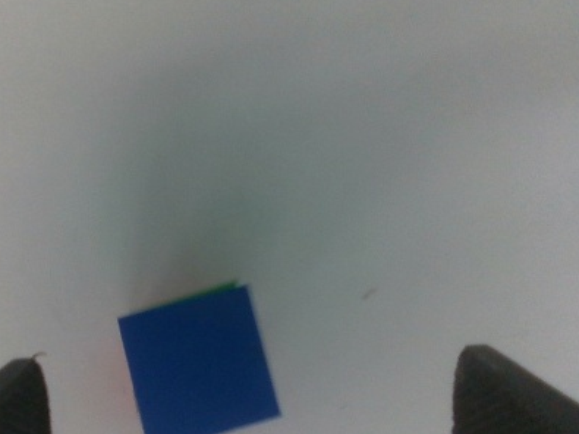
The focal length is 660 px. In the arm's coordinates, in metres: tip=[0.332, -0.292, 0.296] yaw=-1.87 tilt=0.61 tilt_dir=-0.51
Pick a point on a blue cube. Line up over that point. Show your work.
Blue cube: pixel (198, 370)
Going straight down, the gripper lands at: (199, 384)
Error right in the image ~ -0.001 m
Error up in the image ~ 0.005 m
Image right, in the arm's axes = (cos(yaw), sin(yaw)) = (cos(-1.87), sin(-1.87)) = (-0.295, -0.956)
Image up, in the arm's axes = (-sin(yaw), cos(yaw)) = (0.956, -0.295)
Move = error right * image right + error up * image up = -0.001 * (-0.295, -0.956) + 0.005 * (0.956, -0.295) = (0.005, -0.001) m
Target = tip + move = (0.332, -0.292) + (0.005, -0.001) = (0.337, -0.293) m
Length of the move = sqrt(0.005**2 + (-0.001)**2) = 0.005 m
Already lined up (within 0.02 m)? 0.005 < 0.02, so yes
